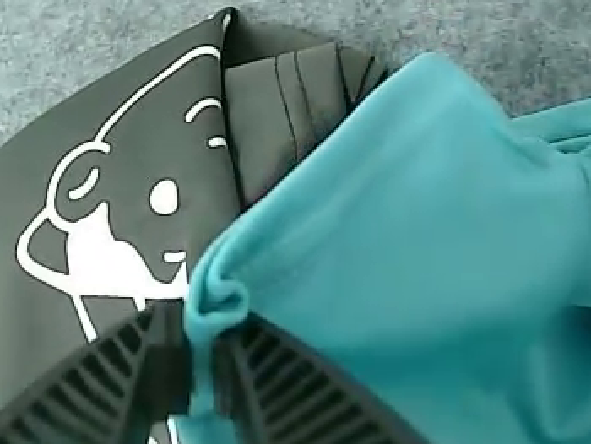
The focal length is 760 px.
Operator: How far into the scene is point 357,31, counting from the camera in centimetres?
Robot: 28
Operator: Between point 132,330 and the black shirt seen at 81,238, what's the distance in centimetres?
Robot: 11
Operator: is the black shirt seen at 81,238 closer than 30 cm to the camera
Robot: yes
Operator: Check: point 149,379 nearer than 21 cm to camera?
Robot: yes
